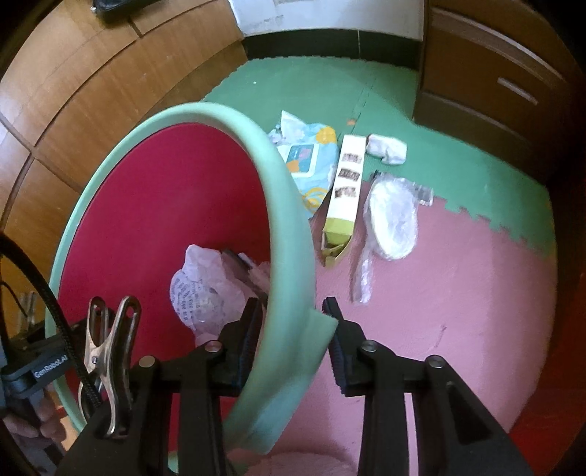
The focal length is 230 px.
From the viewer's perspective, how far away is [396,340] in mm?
272

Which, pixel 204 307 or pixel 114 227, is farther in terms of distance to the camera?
pixel 204 307

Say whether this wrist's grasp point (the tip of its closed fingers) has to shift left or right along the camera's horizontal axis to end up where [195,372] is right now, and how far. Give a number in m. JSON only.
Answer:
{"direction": "left", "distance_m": 0.033}

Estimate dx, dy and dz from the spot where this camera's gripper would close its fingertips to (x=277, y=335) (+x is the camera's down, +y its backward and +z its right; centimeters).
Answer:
(-0.6, 5.9, -0.6)

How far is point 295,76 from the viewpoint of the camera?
56.8 cm

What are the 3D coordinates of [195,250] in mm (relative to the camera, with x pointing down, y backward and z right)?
(7, -248, -115)

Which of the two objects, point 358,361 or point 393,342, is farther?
point 393,342

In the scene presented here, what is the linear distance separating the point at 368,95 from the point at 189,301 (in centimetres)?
60.5

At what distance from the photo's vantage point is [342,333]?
86mm

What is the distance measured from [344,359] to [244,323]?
4.5 centimetres

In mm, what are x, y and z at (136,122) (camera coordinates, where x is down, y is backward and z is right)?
(-339, -442, -434)

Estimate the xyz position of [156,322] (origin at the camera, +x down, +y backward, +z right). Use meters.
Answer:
(0.099, -0.237, -0.174)

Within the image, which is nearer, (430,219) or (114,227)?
(114,227)

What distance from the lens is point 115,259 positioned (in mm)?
194

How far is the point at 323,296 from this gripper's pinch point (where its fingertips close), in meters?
0.196

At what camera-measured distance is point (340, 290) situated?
31.5 centimetres

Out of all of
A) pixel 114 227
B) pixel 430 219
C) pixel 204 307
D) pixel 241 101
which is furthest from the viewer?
pixel 241 101

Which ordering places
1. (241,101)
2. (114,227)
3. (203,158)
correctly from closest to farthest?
(203,158) → (114,227) → (241,101)

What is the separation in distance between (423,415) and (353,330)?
0.157 ft

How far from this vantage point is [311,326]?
0.081 meters

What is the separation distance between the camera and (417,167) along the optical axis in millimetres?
360

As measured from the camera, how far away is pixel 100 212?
0.538 ft

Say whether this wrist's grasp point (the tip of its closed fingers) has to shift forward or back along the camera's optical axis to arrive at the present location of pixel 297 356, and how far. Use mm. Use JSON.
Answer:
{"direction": "back", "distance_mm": 54}

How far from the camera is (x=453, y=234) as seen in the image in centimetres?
30.3

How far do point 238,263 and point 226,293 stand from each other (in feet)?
0.125

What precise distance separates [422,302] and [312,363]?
27.5 centimetres
